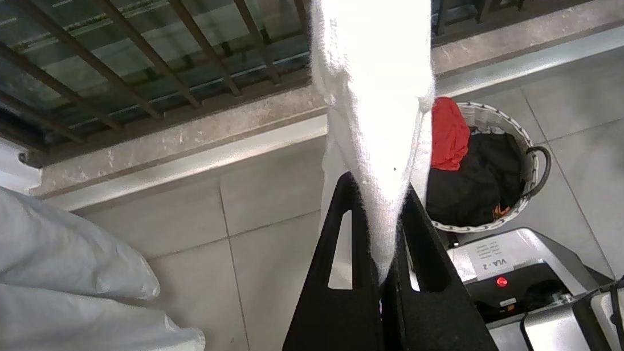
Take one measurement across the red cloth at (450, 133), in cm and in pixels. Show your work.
Real span ≈ 18.9 cm
Opposite edges: (450, 171), (451, 98)
Span in the image = √((451 - 450)² + (171 - 98)²) = 73 px
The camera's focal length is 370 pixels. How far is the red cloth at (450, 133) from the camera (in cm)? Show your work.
Depth = focal length · real span / span in the image = 370 · 18.9 / 73 = 95.8 cm
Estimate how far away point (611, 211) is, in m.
1.16
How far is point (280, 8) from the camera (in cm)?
92.0
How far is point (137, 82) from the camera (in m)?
1.02
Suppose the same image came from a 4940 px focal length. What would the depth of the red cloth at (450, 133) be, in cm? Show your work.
Depth = focal length · real span / span in the image = 4940 · 18.9 / 73 = 1279.0 cm
